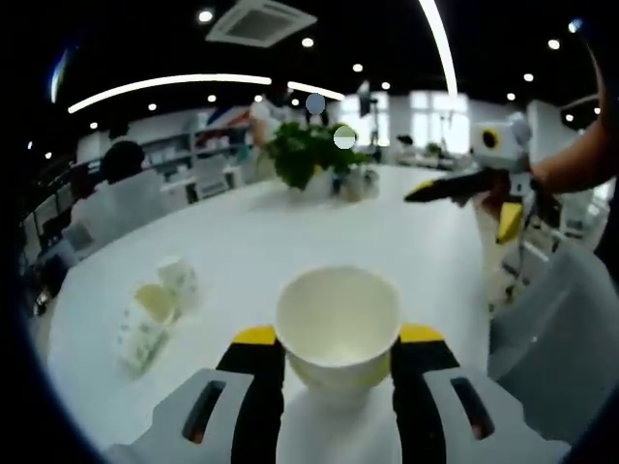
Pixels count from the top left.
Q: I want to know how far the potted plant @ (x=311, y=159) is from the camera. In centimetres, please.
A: 64 cm, roughly.
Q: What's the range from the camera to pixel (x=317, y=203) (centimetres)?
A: About 73 cm.
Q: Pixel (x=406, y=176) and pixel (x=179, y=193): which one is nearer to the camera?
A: The closer one is pixel (x=406, y=176).
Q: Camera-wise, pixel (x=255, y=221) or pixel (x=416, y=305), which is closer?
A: The closer one is pixel (x=416, y=305).
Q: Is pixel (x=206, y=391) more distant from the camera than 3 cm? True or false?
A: True
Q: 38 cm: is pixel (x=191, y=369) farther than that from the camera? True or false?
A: False
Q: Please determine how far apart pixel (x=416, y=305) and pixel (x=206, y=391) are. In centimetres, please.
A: Looks like 27 cm.
